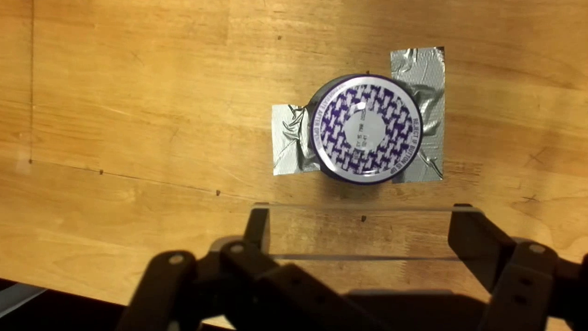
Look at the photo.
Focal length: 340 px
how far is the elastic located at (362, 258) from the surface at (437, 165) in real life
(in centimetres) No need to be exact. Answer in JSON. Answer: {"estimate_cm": 12}
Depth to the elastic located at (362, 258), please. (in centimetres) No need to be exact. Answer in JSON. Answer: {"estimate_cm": 35}
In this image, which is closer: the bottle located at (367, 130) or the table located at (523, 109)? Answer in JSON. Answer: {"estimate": "bottle"}
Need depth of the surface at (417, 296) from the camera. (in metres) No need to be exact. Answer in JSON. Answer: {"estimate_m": 0.09}
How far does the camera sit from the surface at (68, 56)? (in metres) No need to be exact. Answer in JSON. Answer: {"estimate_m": 0.36}
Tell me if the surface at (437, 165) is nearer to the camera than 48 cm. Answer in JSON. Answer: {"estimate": true}
